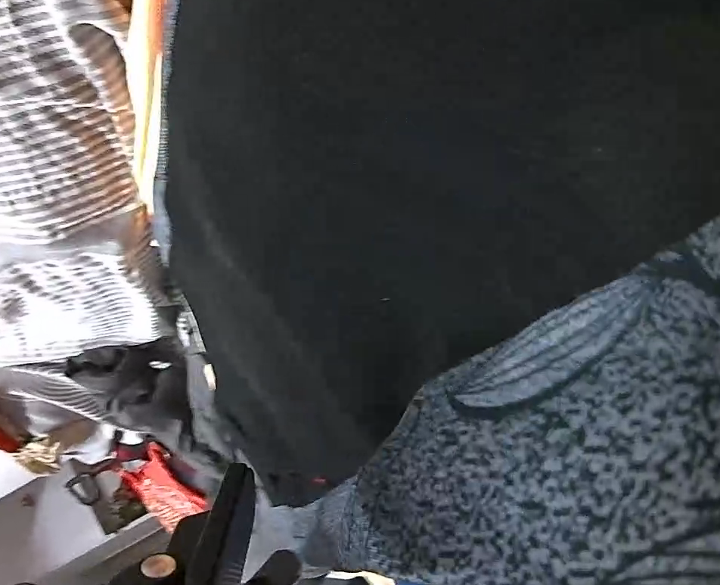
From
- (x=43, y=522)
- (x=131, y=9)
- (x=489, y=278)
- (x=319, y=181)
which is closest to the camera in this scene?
(x=489, y=278)

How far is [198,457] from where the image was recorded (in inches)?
29.76

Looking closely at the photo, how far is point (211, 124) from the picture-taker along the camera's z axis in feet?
0.787

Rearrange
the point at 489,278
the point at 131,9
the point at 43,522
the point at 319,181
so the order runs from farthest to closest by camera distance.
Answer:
the point at 43,522, the point at 131,9, the point at 319,181, the point at 489,278

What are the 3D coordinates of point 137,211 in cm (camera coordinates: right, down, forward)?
(-25.8, -10.2, 49.8)

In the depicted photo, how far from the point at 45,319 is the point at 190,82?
53.8 cm

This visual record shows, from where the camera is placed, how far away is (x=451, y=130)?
0.350ft

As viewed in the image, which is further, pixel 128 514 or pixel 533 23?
pixel 128 514

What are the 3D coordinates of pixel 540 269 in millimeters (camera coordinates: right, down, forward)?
(41, -6, 101)

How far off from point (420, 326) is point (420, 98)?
0.070 m

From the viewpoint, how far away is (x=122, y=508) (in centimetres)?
300.1

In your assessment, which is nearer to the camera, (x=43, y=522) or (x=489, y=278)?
(x=489, y=278)

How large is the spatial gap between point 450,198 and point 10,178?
0.451m

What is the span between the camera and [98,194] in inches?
17.23

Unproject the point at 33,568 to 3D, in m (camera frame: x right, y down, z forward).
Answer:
(-2.537, 2.078, 2.476)

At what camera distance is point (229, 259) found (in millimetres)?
279

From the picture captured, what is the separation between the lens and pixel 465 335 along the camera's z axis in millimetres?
129

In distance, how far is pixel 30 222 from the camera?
415 millimetres

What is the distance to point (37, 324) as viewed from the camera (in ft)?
1.977

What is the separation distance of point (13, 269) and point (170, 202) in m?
0.303

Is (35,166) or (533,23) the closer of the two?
(533,23)

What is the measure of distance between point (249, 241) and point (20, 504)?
12.558ft

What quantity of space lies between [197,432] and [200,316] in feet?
1.417
